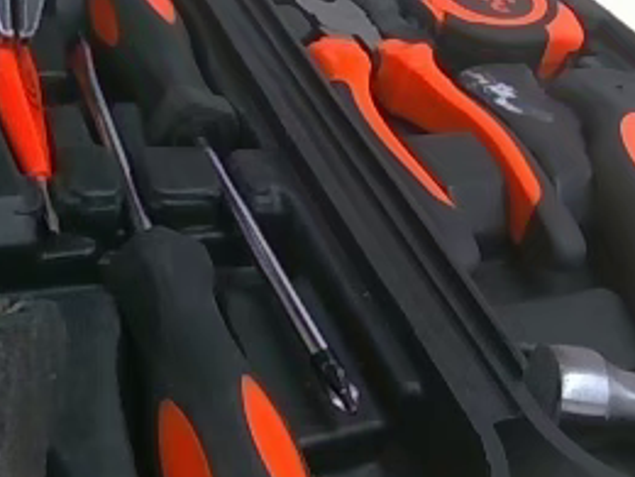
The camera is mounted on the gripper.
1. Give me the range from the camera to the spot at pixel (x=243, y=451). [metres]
Approximately 0.171 m.
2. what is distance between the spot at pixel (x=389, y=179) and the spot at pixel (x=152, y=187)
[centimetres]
approx 5.9 cm
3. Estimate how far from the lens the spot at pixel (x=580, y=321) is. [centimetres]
Looks like 23.7 cm.
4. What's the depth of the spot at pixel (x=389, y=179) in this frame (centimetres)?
Around 24.2 cm.
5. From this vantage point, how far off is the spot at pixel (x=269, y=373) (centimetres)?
That's 20.7 cm.
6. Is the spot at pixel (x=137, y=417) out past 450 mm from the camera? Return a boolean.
false
